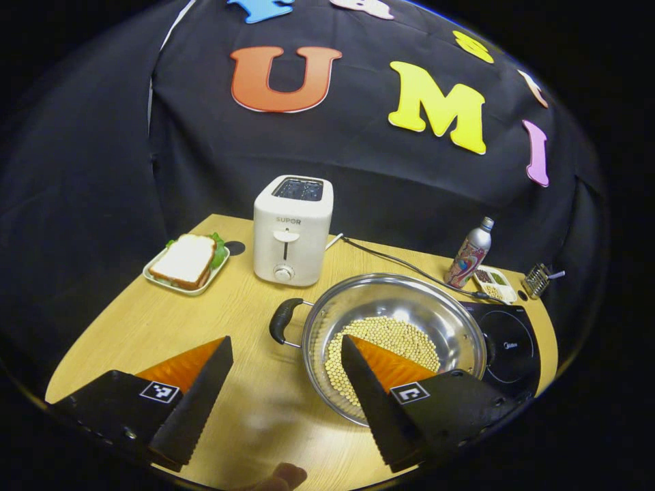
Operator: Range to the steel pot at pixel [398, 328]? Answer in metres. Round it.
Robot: 0.32
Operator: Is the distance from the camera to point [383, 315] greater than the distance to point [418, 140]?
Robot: No
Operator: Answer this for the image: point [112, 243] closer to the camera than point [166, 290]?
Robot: No
